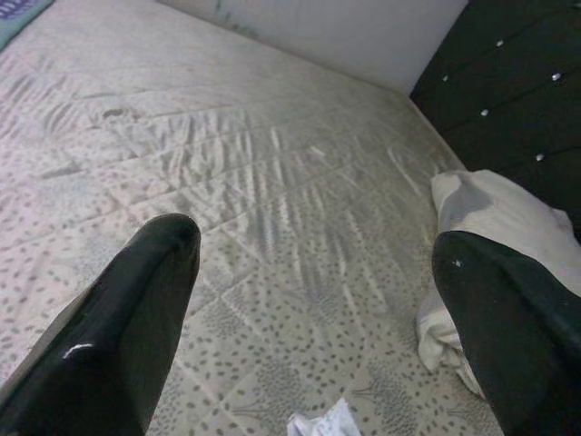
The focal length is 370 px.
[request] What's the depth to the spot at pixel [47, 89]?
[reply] It's about 63.7 cm away.
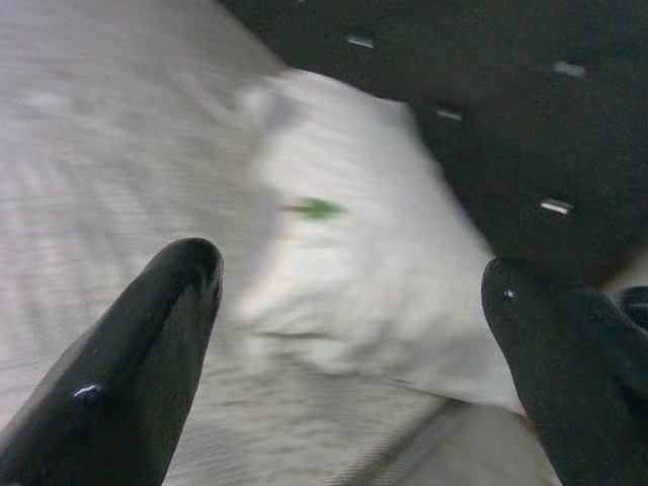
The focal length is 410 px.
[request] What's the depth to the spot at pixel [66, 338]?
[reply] It's about 37.8 cm away.
